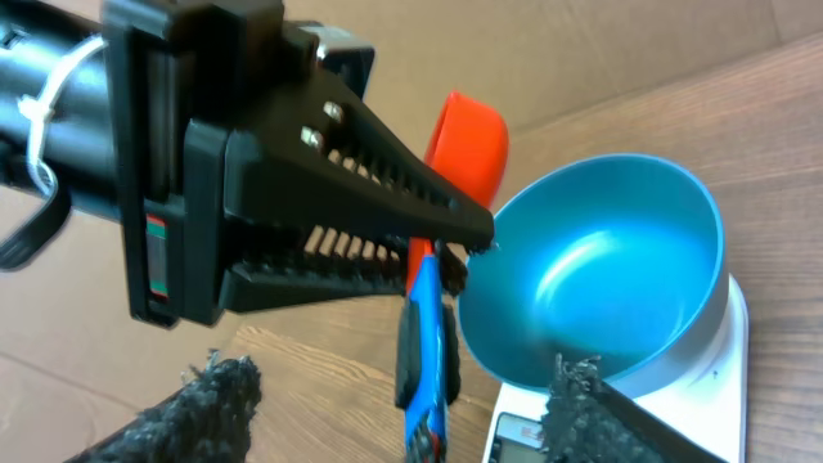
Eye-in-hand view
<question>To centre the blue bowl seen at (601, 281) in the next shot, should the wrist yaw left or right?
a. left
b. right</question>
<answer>b</answer>
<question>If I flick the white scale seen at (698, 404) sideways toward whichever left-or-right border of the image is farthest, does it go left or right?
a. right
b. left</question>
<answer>b</answer>
